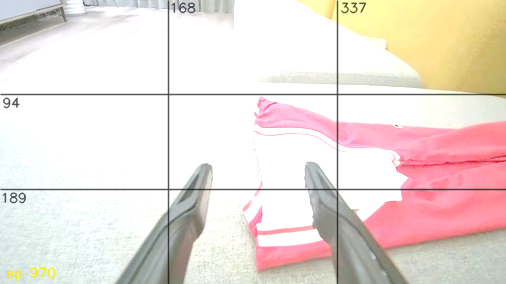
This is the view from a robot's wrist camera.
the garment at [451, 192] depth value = 0.22 meters
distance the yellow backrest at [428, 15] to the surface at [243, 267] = 0.97 meters
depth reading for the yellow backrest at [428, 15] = 0.75 meters
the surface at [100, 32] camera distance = 2.09 meters
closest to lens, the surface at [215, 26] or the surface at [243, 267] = The surface at [243, 267]
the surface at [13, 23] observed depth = 2.08 meters
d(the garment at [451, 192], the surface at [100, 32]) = 2.65 meters
